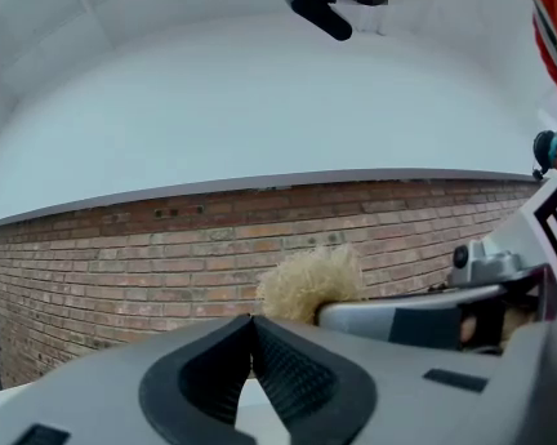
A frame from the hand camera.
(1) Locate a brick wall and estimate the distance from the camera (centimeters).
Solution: (x=120, y=266), 68 cm
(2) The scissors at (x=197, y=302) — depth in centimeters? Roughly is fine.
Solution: I can't spot any scissors.
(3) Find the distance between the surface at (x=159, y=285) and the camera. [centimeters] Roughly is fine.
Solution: Approximately 67 cm.
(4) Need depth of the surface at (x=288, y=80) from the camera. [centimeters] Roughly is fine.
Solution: Estimated at 88 cm.
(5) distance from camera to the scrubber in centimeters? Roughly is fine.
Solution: 11 cm from the camera.
